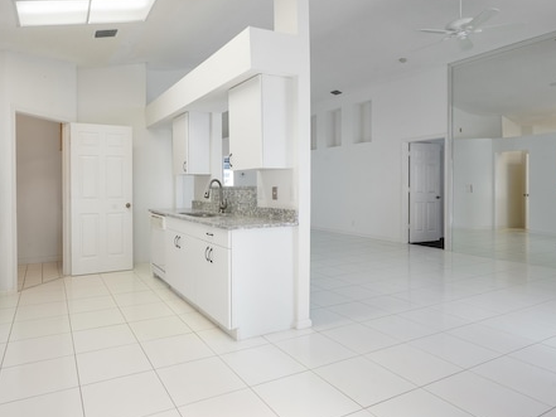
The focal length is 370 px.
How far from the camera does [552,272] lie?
5.48 meters

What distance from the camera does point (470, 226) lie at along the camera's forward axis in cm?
696

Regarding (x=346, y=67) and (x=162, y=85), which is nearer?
(x=162, y=85)

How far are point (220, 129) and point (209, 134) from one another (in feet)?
0.47

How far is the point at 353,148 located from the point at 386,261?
3366 mm

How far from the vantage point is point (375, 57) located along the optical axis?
20.9ft

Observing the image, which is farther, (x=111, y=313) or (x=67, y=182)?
(x=67, y=182)

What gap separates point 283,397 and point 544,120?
5674 millimetres

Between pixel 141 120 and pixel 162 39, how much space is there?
4.42 ft

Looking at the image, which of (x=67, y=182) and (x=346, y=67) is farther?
(x=346, y=67)

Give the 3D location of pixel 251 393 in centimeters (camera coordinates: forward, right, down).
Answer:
(214, -16, 103)

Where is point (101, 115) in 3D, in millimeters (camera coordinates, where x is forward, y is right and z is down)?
(5026, -2543, -1343)

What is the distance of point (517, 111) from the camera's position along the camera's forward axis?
6.09 meters

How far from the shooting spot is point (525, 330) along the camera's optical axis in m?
3.31

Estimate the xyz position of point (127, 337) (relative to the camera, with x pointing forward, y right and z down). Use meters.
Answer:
(2.81, -1.17, 0.99)

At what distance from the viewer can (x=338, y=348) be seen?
2.80 m

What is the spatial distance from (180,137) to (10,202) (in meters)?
2.10

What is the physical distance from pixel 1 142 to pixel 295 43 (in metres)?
3.32

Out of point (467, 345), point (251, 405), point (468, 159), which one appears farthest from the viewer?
point (468, 159)

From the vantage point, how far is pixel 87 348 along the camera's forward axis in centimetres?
259

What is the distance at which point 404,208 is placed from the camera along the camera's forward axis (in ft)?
24.9

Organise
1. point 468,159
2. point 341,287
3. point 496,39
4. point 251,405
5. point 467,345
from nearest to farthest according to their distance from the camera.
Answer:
point 251,405 < point 467,345 < point 341,287 < point 496,39 < point 468,159

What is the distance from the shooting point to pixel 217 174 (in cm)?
461
